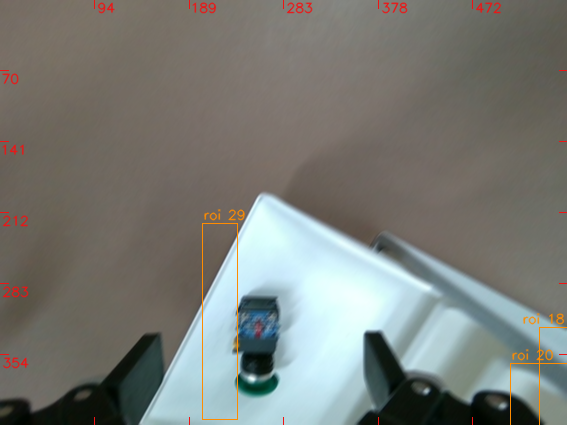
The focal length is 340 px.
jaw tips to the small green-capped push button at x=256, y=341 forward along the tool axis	116mm
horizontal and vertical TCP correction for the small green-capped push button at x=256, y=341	12mm to the left / 61mm down
